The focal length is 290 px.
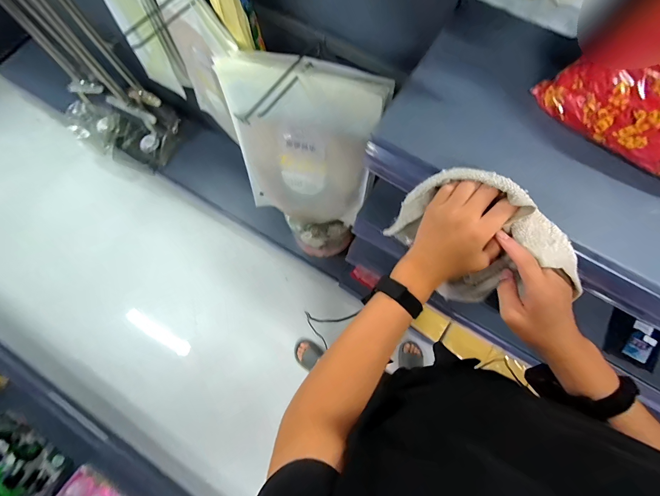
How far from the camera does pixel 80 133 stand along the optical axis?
159.9 cm

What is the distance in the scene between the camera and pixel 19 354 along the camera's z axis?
56.47 inches

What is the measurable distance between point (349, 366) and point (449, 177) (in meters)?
0.26

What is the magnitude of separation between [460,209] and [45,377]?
189.2 cm

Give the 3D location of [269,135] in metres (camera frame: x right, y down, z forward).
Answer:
(-0.164, -0.304, 0.794)

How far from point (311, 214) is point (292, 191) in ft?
0.42

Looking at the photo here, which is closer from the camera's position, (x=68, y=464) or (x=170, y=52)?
(x=170, y=52)

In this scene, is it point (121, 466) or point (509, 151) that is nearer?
point (509, 151)

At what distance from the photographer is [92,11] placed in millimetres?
1097

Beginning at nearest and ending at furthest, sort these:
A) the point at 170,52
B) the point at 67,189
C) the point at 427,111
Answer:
1. the point at 427,111
2. the point at 170,52
3. the point at 67,189

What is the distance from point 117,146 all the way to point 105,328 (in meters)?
0.97

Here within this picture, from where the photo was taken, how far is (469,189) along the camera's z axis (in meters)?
0.34

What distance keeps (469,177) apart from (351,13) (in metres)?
0.49

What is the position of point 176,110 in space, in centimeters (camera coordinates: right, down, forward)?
(-75.9, -67.7, 144.6)

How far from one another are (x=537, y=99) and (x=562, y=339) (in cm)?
32.7

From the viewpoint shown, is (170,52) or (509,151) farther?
(170,52)

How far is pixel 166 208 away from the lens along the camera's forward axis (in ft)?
6.61

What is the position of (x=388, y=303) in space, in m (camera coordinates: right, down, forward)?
(0.076, 0.072, 0.381)

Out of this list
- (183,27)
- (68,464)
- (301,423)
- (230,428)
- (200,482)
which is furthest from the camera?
(230,428)

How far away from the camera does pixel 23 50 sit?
1651 millimetres

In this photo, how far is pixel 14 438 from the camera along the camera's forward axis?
1138 millimetres

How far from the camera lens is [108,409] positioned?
1.33m

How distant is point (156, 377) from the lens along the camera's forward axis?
4.821ft
